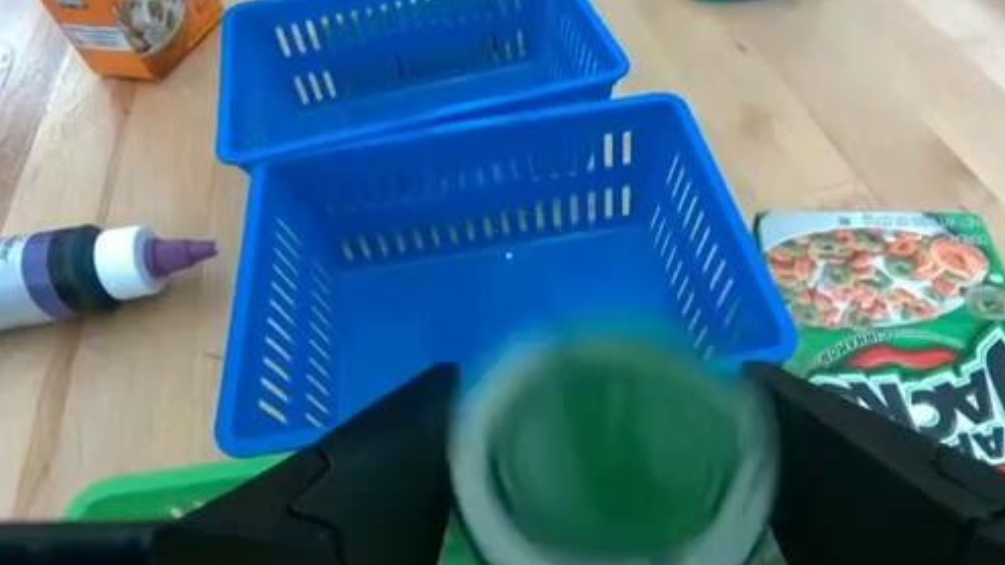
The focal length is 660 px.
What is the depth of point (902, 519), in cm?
6.5
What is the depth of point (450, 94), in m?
0.33
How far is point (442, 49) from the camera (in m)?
0.33
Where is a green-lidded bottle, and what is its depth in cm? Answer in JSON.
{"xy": [615, 464], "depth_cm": 8.5}
